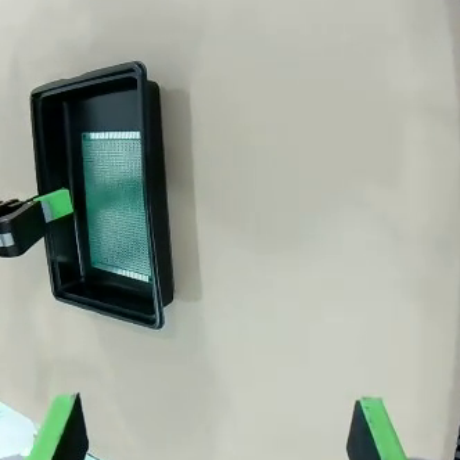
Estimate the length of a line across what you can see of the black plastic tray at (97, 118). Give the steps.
Real span ≈ 19.0 cm
Opposite edges: (93, 72), (111, 315)
Span in pixels = √((111 − 93)² + (315 − 72)²) = 244 px
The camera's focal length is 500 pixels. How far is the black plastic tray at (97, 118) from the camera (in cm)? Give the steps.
Distance = focal length × real span ÷ span in pixels = 500 × 19.0 ÷ 244 = 38.9 cm
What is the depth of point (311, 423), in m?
0.334
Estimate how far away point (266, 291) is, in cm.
33.0
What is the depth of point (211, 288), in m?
0.359
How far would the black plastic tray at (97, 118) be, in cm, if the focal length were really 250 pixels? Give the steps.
Distance = focal length × real span ÷ span in pixels = 250 × 19.0 ÷ 244 = 19.5 cm
